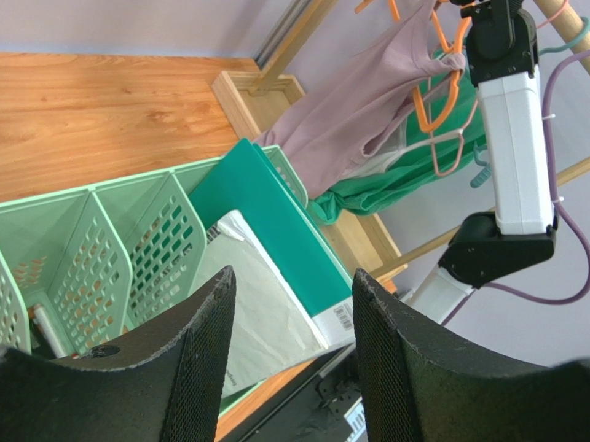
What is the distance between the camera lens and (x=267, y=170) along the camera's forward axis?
0.42 m

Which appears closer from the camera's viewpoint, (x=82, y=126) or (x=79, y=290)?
(x=79, y=290)

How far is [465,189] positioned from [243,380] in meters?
0.60

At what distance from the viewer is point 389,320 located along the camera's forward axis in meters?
0.09

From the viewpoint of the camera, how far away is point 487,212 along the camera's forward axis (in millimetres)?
525

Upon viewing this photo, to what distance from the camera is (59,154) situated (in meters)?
0.63

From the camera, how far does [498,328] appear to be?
878mm

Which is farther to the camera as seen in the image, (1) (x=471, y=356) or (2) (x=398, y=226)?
(2) (x=398, y=226)

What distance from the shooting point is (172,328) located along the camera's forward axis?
0.09m

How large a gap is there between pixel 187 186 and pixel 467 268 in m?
0.36

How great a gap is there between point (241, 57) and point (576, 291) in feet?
3.04

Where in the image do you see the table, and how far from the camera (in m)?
[35,100], 0.645 m

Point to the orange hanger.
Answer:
(437,93)

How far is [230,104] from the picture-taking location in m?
0.88

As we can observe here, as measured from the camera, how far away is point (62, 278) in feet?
1.51

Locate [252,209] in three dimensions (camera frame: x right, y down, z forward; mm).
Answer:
(-46, -13, 440)

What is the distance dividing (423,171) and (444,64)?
16.1cm

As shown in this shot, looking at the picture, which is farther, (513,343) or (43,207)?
(513,343)

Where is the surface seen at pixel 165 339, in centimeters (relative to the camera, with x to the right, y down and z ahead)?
(-2.7, 2.4, 8.1)
